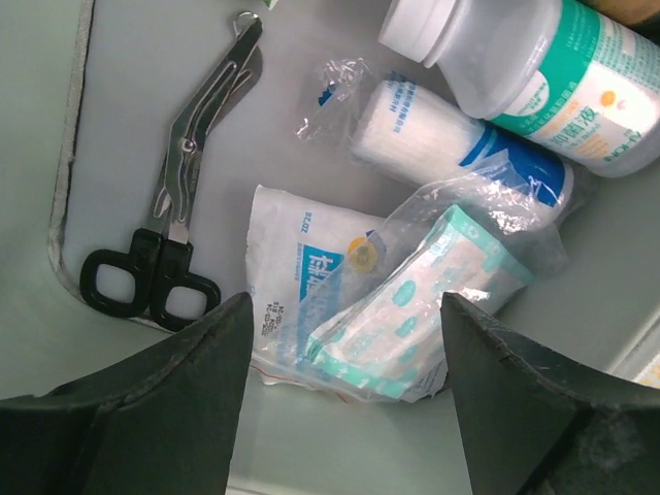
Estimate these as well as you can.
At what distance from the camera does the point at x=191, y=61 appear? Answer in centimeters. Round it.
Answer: 17 centimeters
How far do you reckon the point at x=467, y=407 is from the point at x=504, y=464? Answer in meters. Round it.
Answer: 0.03 meters
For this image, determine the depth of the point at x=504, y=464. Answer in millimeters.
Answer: 87 millimeters
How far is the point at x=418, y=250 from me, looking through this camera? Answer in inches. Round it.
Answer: 7 inches
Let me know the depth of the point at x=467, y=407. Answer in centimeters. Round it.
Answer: 11 centimeters
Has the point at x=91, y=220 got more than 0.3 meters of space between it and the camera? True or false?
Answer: false
